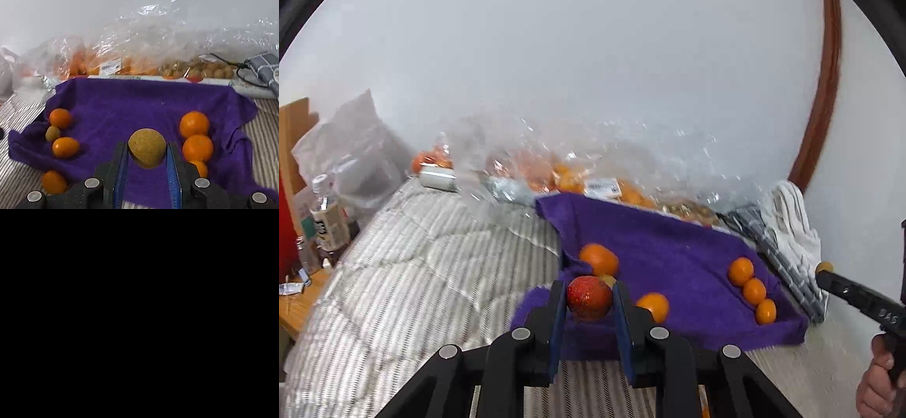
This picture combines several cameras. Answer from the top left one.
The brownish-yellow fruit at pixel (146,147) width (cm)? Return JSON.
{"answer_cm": 2.3}

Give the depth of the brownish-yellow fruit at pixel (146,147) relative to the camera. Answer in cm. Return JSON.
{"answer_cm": 10.9}

